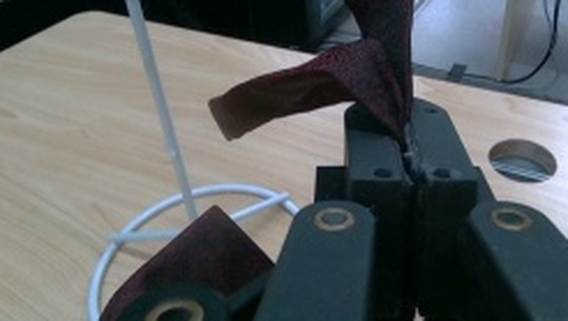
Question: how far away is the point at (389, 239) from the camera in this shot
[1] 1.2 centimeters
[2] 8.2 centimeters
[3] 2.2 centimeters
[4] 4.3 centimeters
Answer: 2

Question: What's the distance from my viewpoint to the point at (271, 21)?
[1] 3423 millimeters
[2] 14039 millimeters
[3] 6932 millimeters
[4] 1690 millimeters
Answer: 4

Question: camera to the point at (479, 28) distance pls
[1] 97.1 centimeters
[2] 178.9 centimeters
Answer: 2

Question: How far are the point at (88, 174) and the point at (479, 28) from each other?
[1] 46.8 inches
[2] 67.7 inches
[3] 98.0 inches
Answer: 2

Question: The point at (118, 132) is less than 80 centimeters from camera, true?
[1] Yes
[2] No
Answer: 1

